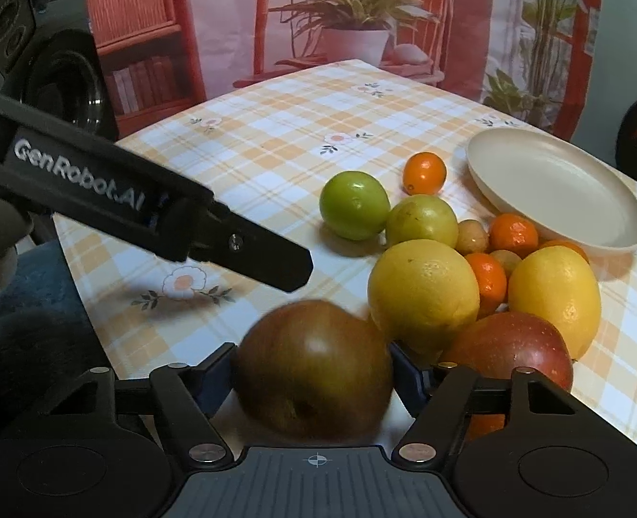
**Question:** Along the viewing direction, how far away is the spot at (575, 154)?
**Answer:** 31.0 cm

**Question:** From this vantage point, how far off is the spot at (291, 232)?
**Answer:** 25.5 cm

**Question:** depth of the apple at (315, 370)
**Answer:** 10.2 cm

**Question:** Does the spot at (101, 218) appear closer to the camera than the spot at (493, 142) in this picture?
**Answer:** Yes

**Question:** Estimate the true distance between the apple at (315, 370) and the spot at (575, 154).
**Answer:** 38.5 cm

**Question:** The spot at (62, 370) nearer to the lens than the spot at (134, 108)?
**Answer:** Yes

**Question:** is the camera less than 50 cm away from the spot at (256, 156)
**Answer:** Yes

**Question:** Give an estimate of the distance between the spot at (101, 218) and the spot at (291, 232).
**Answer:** 19.1 cm

